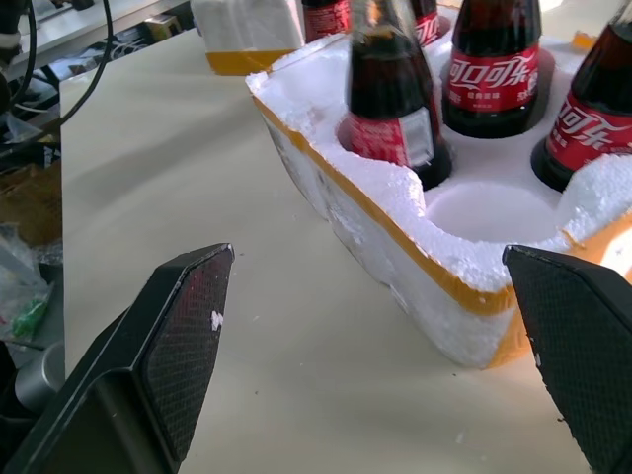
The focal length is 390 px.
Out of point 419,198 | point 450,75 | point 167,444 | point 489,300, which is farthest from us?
point 450,75

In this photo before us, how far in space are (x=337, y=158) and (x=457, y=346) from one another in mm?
111

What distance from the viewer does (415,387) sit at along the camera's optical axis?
21.5 centimetres

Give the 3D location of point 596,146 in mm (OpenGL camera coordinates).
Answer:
(127, 40, -171)

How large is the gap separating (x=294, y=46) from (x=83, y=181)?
0.303m

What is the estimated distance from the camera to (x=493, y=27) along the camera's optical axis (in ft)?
0.661

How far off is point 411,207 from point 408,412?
113 mm

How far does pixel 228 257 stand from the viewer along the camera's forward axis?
9.9 cm

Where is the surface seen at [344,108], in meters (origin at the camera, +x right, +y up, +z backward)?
(0.020, 0.079, -0.240)

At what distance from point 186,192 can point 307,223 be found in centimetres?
15.1

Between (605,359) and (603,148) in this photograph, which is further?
(603,148)

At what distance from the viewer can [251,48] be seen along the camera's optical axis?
488mm

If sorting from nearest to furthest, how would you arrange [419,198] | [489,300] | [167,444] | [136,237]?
[167,444] → [489,300] → [419,198] → [136,237]

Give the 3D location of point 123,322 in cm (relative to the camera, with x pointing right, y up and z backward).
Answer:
(-3.1, -1.4, -6.4)

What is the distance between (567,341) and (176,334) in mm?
73

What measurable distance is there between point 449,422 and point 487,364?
0.118 ft

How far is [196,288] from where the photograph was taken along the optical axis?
0.076 meters

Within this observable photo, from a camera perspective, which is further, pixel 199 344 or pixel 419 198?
pixel 419 198

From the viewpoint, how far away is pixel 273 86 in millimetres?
288

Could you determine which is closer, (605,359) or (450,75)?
(605,359)

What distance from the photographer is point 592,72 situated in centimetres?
16.6

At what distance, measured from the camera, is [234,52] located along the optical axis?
50.4 centimetres

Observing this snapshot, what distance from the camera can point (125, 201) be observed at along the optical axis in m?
0.415
